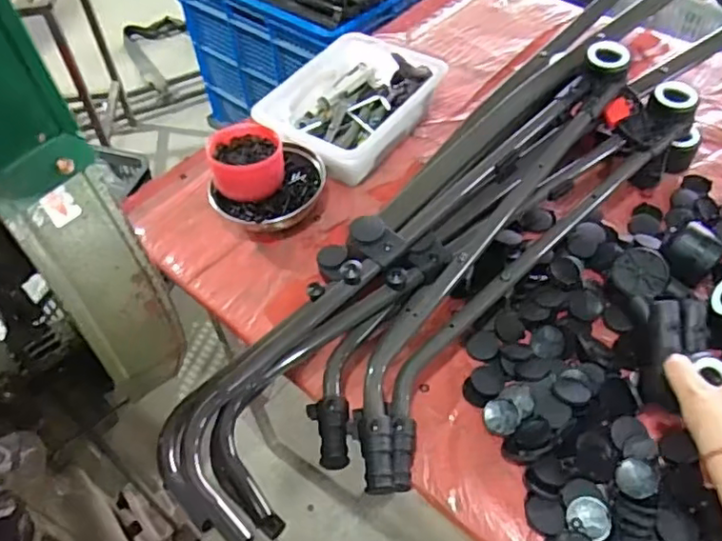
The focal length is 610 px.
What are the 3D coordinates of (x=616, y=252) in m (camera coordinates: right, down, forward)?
(0.293, -0.020, 0.695)

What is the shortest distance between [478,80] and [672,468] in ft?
2.131

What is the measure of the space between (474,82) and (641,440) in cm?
61.4

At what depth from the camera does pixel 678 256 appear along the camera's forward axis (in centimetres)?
64.3

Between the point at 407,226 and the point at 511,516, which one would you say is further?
the point at 407,226

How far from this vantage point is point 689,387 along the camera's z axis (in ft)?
1.634

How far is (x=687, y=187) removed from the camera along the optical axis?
0.785 meters

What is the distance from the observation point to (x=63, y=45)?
172.1 cm

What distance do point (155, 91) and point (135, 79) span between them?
37.8 centimetres

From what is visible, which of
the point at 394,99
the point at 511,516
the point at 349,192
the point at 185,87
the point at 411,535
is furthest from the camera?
the point at 185,87

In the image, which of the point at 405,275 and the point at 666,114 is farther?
the point at 666,114

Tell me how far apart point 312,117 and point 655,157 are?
470mm

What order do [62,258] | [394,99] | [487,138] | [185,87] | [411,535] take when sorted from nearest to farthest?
[62,258] < [487,138] < [394,99] < [411,535] < [185,87]

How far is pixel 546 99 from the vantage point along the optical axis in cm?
74.1

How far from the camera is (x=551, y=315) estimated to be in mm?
665

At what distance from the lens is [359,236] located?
0.634 meters

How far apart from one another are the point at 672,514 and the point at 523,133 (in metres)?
0.423

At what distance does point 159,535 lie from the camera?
0.850m

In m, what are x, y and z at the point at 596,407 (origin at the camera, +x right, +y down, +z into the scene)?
(0.226, 0.131, 0.583)

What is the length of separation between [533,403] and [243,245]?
404 mm

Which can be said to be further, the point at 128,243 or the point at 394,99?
the point at 394,99

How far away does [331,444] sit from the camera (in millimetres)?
537

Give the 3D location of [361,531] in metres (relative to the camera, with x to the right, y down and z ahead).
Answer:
(0.001, 0.566, 1.316)
